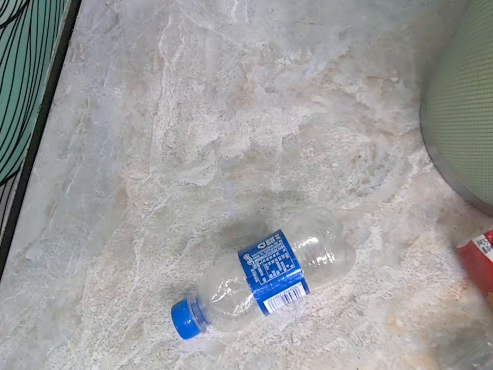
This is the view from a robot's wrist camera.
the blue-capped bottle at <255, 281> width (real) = 54 mm.
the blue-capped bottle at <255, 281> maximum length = 163 mm.
